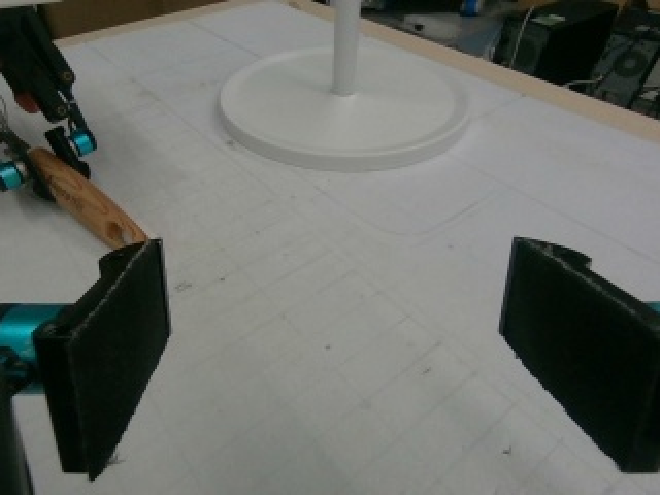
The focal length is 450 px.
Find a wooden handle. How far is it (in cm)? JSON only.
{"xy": [81, 199], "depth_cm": 26.1}
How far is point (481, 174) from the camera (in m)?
0.302
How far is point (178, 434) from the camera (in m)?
0.176
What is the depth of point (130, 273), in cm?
8.7
